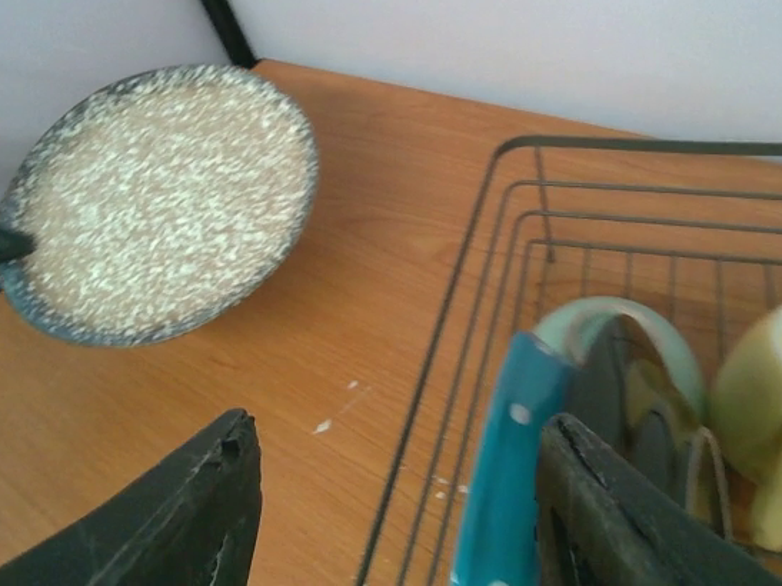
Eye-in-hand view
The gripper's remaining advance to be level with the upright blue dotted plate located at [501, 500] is 5.1 cm.
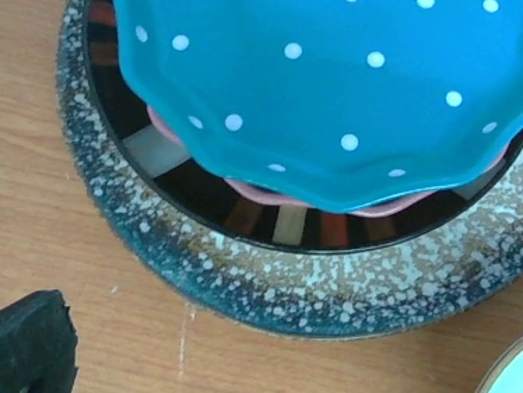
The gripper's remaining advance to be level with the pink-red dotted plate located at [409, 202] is 11.7 cm.
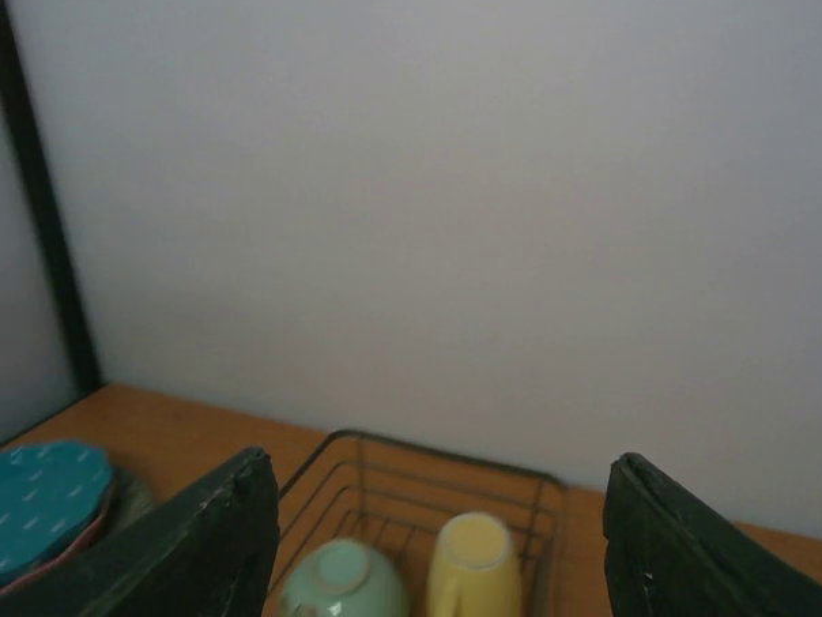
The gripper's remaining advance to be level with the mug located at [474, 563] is 19.3 cm.
